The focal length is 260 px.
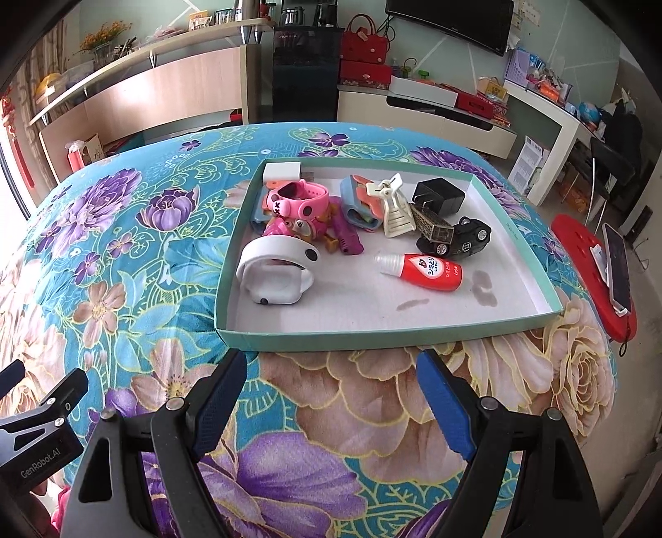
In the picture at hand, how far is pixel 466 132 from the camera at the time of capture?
1.221 meters

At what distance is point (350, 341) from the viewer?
0.507ft

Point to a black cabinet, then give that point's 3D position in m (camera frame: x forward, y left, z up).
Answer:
(304, 70), at (0.888, 0.119, 1.019)

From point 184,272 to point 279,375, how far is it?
126 mm

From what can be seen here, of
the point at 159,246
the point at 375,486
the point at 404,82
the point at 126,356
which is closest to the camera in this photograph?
the point at 375,486

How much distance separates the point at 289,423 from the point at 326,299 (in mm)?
95

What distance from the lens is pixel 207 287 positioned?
19.2 cm

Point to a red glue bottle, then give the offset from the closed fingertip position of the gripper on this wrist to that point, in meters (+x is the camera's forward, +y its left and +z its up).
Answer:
(426,271), offset (0.062, -0.076, 0.047)

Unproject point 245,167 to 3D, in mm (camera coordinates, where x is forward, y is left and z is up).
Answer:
(312, 116, 162)

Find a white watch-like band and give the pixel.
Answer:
(275, 269)

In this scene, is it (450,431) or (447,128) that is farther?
(447,128)

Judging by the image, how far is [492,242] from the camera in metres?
0.248

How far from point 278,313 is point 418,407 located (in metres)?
0.119

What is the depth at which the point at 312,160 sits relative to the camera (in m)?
0.282

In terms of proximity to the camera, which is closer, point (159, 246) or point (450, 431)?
point (450, 431)

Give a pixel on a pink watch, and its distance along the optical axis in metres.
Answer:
[300,201], 0.184 metres

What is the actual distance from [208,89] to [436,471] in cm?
165.1

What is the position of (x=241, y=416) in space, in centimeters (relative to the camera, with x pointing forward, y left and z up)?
(13.8, 5.6, -8.3)

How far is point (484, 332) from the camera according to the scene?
164mm

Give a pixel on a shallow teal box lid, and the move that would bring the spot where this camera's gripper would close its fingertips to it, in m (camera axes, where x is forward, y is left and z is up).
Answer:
[372, 339], offset (0.025, -0.026, 0.002)

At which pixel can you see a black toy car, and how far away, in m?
(459,238), 0.198 m

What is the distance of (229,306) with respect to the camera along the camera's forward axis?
17.5cm

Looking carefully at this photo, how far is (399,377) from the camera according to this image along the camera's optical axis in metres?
0.159
